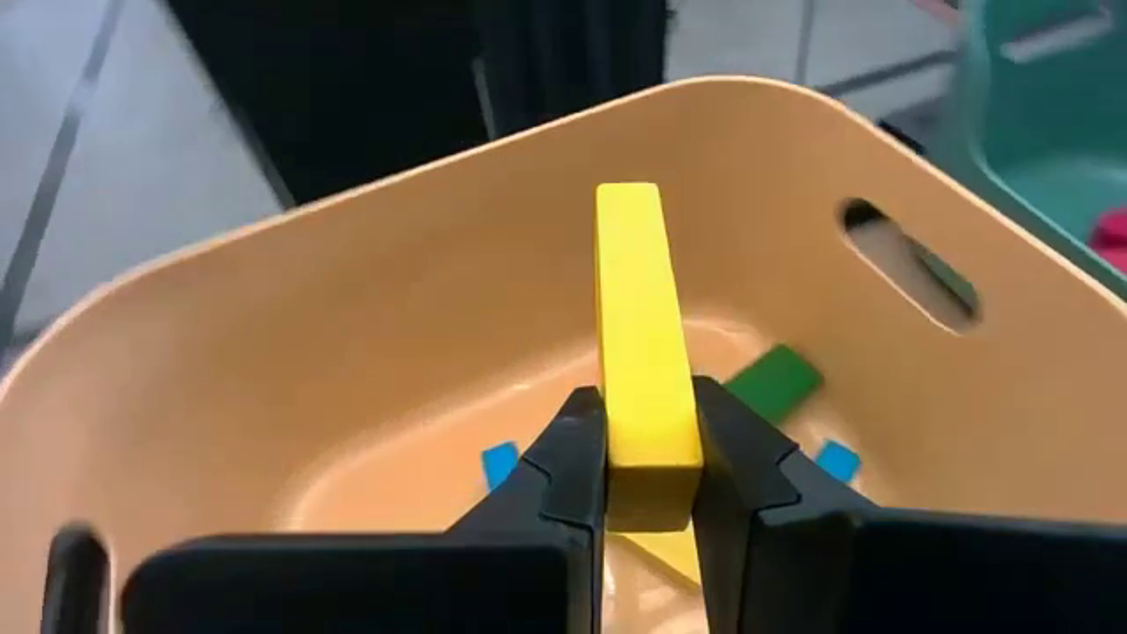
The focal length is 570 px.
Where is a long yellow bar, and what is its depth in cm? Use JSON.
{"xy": [634, 302], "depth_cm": 10.9}
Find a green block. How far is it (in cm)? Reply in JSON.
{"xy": [775, 377], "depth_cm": 24.4}
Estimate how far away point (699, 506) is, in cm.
7.1
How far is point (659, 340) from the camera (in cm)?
10.1
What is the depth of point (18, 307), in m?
1.51
